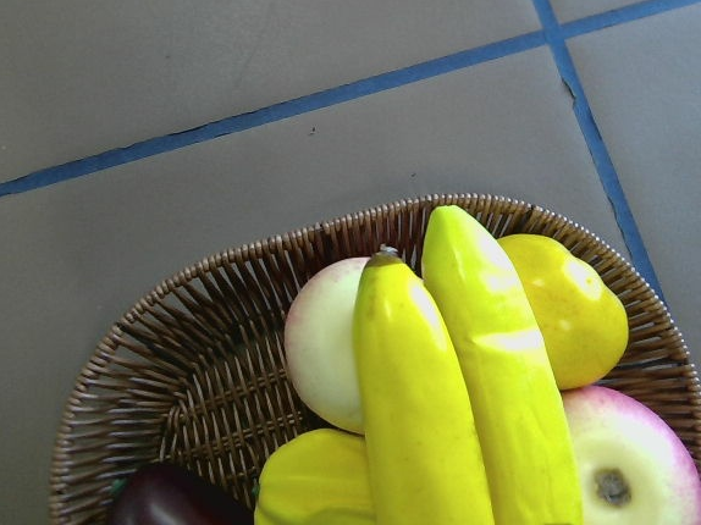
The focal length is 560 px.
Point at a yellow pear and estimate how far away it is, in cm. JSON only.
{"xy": [559, 307], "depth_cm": 23.8}
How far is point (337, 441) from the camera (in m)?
0.256
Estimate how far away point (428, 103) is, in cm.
34.0
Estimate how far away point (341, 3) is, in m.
0.349
